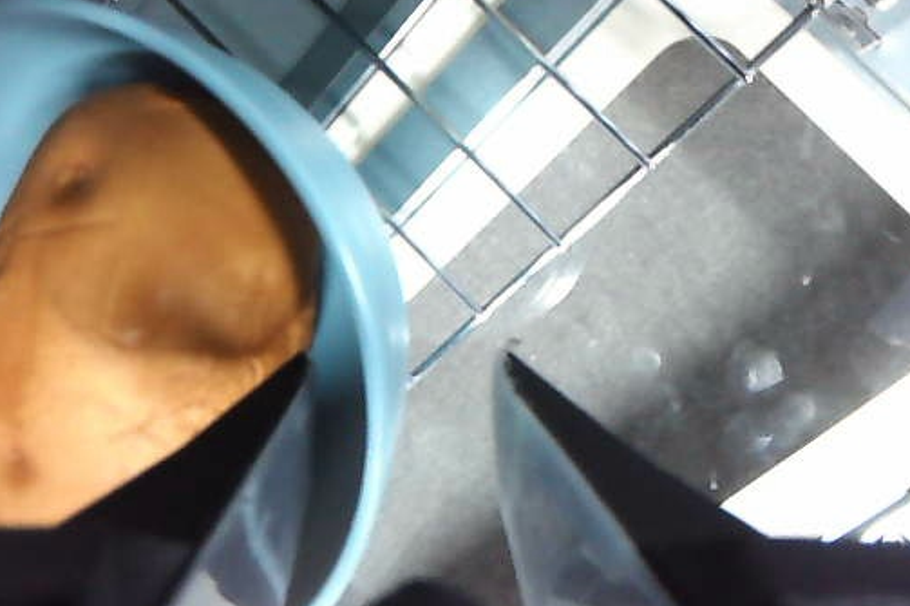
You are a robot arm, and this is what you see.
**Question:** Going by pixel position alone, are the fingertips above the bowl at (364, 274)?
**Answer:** No

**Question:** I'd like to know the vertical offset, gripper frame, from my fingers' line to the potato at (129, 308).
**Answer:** Up 12 mm

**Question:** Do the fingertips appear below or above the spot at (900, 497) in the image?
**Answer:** Above

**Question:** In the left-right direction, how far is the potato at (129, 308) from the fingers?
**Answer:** Left 45 mm

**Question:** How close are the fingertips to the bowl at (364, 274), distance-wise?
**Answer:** 21 mm

